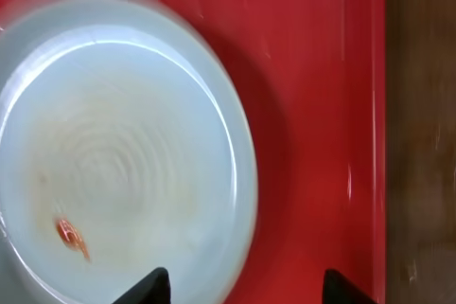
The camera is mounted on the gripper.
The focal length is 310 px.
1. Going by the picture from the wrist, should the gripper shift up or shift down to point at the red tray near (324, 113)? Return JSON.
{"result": "up"}
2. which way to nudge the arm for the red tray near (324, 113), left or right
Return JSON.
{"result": "right"}
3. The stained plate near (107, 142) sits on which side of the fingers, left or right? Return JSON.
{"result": "left"}
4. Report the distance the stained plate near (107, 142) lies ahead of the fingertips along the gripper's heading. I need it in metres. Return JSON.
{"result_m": 0.082}
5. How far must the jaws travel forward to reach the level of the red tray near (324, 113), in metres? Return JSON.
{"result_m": 0.075}
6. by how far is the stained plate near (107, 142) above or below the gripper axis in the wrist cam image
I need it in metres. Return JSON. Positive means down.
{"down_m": -0.016}
